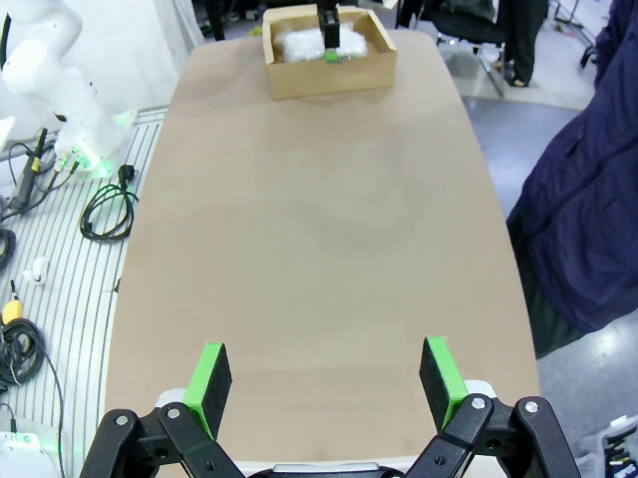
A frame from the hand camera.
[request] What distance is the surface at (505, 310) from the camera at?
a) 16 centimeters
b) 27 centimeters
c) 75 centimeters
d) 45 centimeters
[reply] d)
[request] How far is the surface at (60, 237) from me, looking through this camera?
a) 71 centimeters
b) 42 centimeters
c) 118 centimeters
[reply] a)
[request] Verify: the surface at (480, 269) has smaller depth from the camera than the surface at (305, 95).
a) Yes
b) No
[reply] a)
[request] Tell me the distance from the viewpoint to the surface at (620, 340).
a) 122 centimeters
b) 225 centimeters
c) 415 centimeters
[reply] a)
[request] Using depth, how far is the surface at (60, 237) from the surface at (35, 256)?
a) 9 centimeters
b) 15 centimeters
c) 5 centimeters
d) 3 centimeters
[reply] a)
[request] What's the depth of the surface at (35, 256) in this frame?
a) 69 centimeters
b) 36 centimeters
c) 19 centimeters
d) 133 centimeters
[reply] a)
